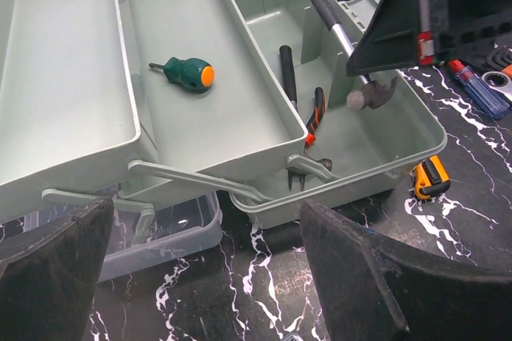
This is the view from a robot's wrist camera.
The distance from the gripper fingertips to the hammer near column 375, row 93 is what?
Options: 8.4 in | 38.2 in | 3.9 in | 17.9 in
8.4 in
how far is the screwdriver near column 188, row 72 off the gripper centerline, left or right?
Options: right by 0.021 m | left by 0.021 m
left by 0.021 m
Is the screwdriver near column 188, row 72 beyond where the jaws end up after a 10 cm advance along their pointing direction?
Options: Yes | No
Yes
